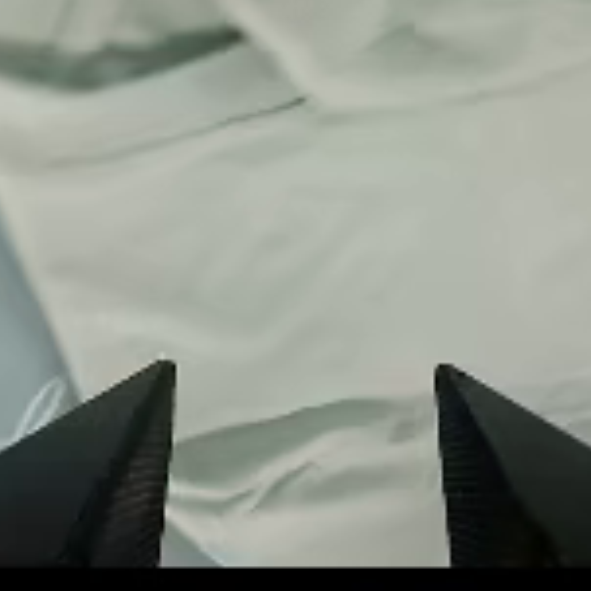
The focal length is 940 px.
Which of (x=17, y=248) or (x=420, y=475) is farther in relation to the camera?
(x=420, y=475)

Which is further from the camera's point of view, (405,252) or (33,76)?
(405,252)

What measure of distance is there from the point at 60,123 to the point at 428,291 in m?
0.141

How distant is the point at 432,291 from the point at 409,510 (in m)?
0.124

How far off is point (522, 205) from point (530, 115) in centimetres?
3.6

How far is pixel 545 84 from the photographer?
277mm

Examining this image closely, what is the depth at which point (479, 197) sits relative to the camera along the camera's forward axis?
300mm

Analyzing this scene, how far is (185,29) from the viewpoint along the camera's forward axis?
0.229 m

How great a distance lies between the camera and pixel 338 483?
1.231 ft

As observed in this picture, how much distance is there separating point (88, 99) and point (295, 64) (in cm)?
5.4

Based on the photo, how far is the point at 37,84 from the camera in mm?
226

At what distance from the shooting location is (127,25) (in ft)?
0.733

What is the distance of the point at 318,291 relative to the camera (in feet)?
0.999

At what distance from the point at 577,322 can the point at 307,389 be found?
10.9 centimetres

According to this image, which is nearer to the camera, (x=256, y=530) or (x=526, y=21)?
(x=526, y=21)

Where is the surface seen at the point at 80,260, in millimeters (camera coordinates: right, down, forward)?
(-61, -10, 267)

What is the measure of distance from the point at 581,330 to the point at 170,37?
0.686ft

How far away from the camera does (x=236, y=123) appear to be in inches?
9.93

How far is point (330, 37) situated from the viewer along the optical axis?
0.797ft

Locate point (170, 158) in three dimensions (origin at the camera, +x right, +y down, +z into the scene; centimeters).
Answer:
(-3.4, -3.7, 25.3)

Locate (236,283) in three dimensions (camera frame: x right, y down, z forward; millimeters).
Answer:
(-18, -4, 291)
